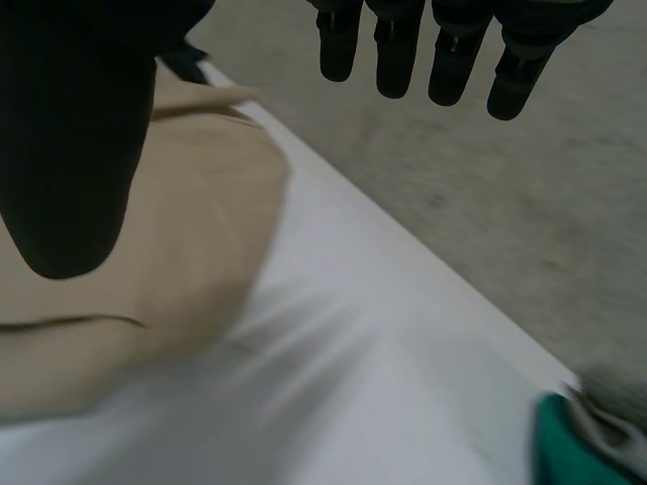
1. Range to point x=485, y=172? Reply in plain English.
The estimated depth of point x=485, y=172 from the camera is 0.637 m.
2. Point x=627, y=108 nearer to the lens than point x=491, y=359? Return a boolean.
false
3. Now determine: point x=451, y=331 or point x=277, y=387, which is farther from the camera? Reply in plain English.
Between point x=451, y=331 and point x=277, y=387, the one lying at greater depth is point x=451, y=331.
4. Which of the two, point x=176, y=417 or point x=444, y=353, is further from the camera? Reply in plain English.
Comparing point x=176, y=417 with point x=444, y=353, the object at greater depth is point x=444, y=353.
